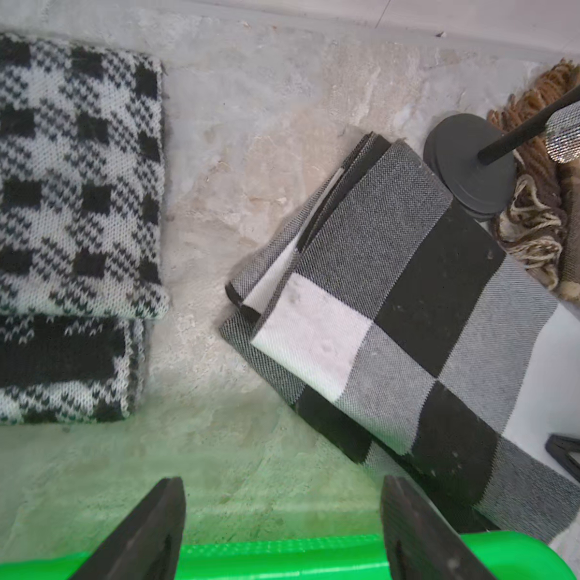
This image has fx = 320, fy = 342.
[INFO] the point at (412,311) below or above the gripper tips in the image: above
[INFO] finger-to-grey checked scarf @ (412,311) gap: 8.4in
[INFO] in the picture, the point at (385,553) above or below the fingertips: below
